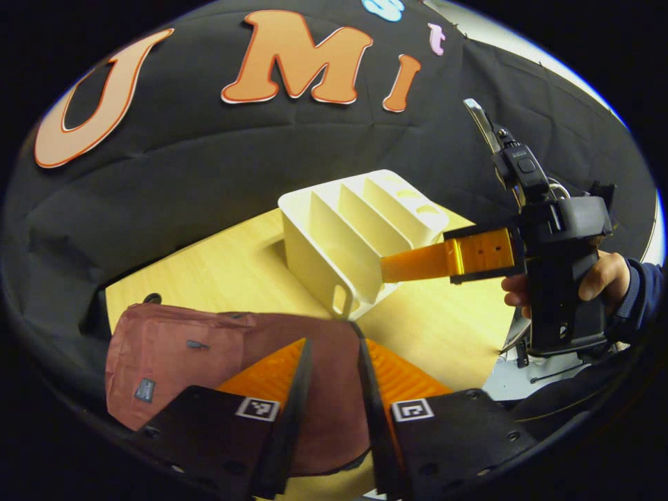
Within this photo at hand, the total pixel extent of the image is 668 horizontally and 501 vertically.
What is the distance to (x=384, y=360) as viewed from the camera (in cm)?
10.5

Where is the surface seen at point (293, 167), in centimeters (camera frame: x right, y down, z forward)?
(-10.7, -25.6, 55.7)

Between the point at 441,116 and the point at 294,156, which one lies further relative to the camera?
the point at 441,116

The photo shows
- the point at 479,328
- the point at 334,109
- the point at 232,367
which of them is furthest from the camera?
the point at 334,109

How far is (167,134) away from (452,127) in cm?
128.6

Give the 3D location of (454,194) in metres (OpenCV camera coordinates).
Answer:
(0.724, -0.385, 1.166)

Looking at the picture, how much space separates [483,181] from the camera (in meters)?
0.995

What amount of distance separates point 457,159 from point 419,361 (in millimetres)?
1173

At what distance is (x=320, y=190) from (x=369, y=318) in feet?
1.040

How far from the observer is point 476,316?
0.430 metres

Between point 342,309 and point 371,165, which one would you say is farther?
point 371,165

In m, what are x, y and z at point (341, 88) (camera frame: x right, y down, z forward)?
(0.021, -0.460, 0.414)

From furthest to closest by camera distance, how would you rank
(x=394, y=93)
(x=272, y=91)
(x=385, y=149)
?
(x=385, y=149) → (x=394, y=93) → (x=272, y=91)

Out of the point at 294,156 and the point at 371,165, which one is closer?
the point at 294,156

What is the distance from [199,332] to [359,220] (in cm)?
40.3

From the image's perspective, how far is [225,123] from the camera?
1.066 ft

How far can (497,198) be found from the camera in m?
1.006

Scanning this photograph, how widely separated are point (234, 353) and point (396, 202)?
1.532 ft

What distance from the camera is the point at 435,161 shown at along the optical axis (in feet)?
3.579

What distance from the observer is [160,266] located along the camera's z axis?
443 millimetres

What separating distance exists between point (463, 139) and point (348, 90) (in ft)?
2.897

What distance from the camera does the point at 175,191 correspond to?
36.0 cm

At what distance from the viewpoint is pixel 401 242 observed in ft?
1.403
